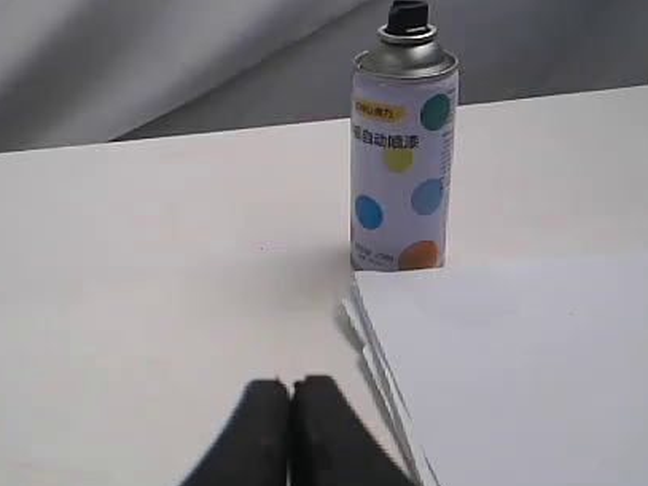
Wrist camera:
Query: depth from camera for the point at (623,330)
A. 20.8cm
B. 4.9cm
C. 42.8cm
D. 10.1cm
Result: C
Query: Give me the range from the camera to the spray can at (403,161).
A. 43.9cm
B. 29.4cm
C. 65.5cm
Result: A
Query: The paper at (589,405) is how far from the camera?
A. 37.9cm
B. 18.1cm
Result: A
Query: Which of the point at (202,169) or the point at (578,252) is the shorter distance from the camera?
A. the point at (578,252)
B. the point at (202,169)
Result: A
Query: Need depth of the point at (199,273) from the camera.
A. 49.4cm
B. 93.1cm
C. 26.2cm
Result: A
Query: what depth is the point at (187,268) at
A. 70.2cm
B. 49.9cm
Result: B
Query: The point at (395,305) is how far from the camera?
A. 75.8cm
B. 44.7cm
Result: B
